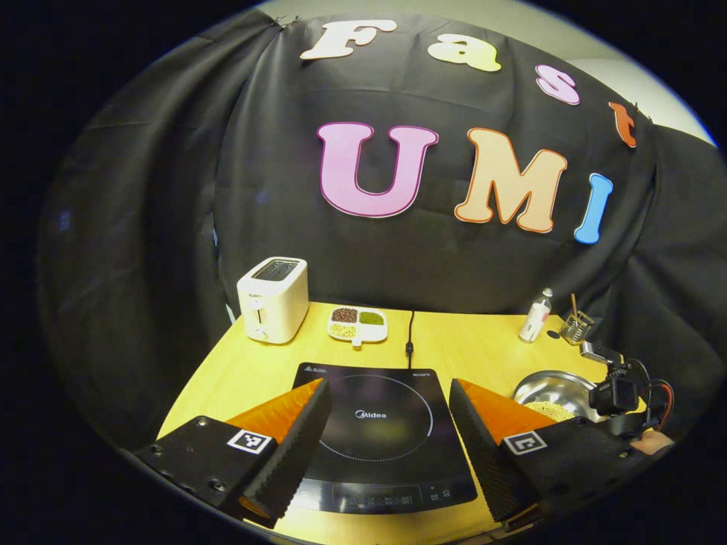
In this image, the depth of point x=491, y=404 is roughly 9.8 cm.
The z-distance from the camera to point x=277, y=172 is 60.3 cm.
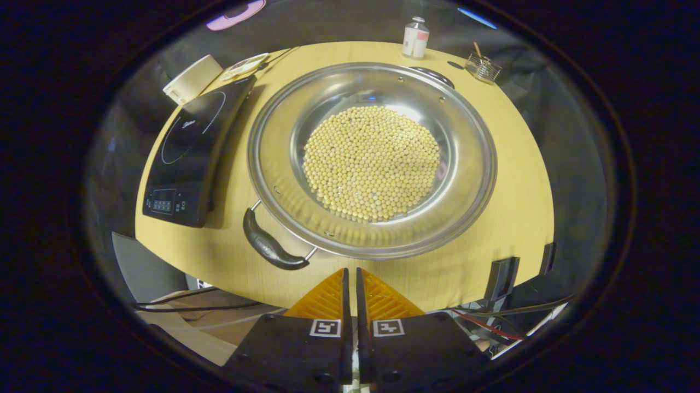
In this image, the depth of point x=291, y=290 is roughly 20.2 cm.
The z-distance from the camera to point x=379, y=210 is 21.0 cm.
